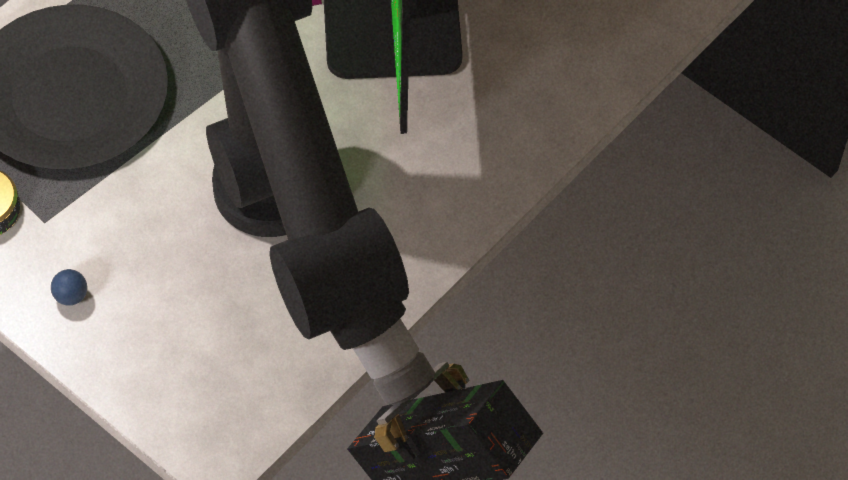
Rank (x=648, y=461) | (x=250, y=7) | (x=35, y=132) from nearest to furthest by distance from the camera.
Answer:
(x=250, y=7), (x=35, y=132), (x=648, y=461)

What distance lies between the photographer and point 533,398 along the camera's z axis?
150.23 inches

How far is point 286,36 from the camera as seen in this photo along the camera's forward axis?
257.4 centimetres

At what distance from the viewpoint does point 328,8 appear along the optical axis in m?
3.051

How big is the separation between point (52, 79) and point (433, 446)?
786mm

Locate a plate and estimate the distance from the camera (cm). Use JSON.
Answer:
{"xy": [77, 86], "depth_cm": 299.0}

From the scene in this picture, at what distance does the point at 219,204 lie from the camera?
2884 mm

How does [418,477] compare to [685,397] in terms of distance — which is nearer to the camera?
[418,477]

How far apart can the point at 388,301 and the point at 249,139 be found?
0.356m

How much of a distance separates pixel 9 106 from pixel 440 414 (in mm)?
770

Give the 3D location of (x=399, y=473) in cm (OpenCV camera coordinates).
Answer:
(-2.6, 25.1, 259.2)

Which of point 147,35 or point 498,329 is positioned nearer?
point 147,35

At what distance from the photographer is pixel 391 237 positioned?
249.1cm

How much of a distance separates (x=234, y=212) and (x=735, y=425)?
1.218 m

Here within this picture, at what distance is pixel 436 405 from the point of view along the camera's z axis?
2.560 m

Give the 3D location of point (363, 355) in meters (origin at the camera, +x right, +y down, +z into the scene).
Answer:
(-0.063, 0.121, 2.526)

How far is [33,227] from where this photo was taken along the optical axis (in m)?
2.890

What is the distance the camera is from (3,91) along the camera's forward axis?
2.980 metres

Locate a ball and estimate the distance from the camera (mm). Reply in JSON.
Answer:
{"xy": [68, 287], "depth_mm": 2803}
